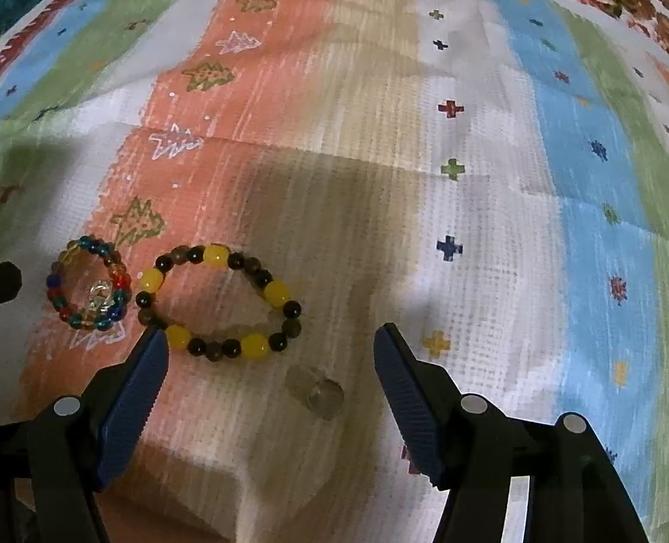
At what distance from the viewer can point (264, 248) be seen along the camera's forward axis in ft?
0.67

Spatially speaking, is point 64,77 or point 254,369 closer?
point 254,369

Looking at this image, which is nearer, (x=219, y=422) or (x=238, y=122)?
(x=219, y=422)

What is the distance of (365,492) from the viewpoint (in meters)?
0.15

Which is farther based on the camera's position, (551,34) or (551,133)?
(551,34)

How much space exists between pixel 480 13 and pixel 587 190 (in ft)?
0.82

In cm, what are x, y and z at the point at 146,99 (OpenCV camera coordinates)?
(-14.4, -13.4, 24.0)

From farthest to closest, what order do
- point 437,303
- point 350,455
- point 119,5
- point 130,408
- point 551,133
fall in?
point 119,5, point 551,133, point 437,303, point 350,455, point 130,408

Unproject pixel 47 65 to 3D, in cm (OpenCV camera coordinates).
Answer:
(-31.5, -23.1, 27.5)

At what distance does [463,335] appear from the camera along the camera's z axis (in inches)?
7.50

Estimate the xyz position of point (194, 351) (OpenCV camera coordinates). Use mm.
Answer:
(-69, 42, 176)

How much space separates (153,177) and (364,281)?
152mm

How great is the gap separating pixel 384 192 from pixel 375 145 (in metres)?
0.04

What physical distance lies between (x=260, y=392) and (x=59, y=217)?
18.3 cm

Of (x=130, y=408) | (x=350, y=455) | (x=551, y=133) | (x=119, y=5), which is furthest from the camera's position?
(x=119, y=5)

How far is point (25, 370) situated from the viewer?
159 mm

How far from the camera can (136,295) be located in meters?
0.18

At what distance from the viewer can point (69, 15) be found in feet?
1.05

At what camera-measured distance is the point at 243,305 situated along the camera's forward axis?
19.2cm

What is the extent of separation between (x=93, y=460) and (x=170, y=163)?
0.21 meters

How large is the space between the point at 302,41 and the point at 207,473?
331 mm

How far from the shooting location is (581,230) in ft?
0.71

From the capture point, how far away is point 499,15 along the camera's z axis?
1.081 ft
